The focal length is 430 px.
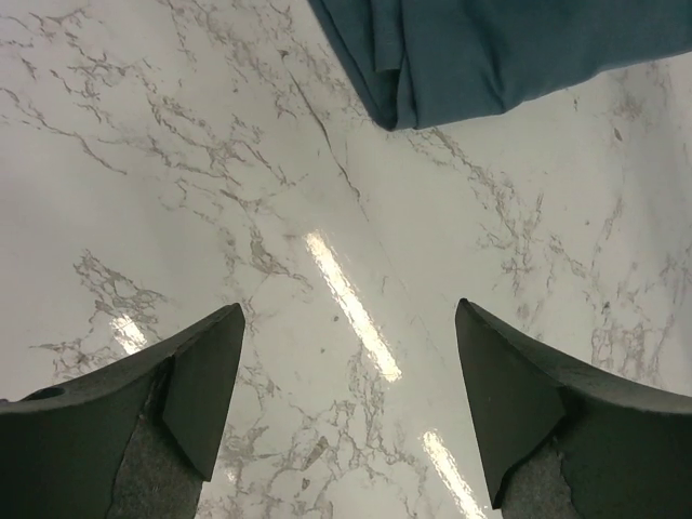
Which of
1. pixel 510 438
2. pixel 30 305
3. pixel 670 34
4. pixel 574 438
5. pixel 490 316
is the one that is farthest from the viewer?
pixel 670 34

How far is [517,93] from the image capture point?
274 millimetres

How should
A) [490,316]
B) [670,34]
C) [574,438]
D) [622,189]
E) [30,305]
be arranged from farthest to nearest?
[622,189], [670,34], [30,305], [490,316], [574,438]

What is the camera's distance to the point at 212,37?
0.234 metres

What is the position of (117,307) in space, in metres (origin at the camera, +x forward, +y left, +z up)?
(0.230, 0.129, -0.025)

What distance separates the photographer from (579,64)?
10.39 inches

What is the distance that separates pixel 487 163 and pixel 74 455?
30.5 cm

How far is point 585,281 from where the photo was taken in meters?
0.365

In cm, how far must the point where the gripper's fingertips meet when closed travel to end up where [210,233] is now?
12.9

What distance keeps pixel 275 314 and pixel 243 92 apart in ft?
0.435

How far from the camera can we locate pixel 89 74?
214mm

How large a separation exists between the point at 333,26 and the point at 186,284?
178 millimetres

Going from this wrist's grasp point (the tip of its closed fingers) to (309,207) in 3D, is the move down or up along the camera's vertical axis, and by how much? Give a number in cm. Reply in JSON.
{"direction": "up", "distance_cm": 5.2}

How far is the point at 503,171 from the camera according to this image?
0.319m

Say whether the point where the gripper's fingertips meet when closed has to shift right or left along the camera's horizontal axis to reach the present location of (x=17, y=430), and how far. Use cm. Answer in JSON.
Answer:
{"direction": "left", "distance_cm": 3.9}

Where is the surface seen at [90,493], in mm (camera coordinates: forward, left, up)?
(68, 42, -38)

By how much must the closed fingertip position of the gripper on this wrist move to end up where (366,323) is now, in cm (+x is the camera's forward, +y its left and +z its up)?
(13.9, -1.1, -2.4)

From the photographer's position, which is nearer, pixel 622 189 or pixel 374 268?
pixel 374 268

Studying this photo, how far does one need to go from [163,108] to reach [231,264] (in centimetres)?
9.3

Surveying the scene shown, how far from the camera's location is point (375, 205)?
0.925 ft

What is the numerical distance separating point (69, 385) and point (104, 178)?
17.2 centimetres

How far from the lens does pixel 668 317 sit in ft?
1.359

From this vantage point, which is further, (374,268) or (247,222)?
(374,268)

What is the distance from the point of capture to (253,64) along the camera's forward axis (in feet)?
0.799

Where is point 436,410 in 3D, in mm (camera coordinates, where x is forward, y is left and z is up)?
(319, -64, -113)

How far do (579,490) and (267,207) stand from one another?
0.217m

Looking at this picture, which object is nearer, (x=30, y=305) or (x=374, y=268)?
(x=30, y=305)
